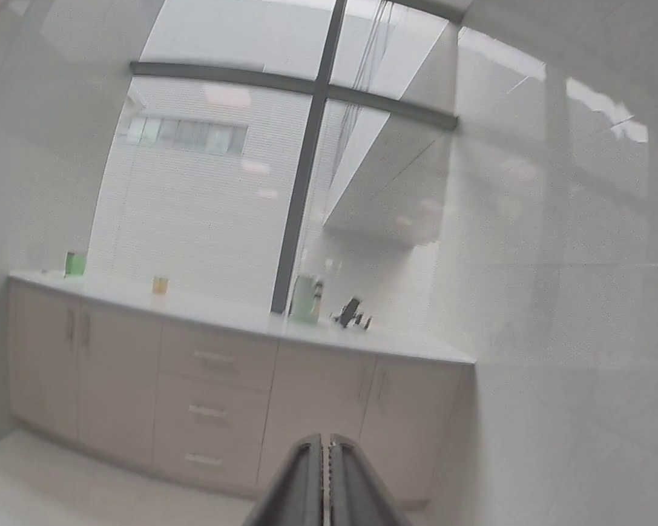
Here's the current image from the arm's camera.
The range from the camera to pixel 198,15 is 5 feet.
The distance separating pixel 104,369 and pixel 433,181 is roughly 6 feet.
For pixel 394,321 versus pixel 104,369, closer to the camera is pixel 104,369.
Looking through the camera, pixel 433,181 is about 6 feet away.
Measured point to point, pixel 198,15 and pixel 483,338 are 8 feet apart.
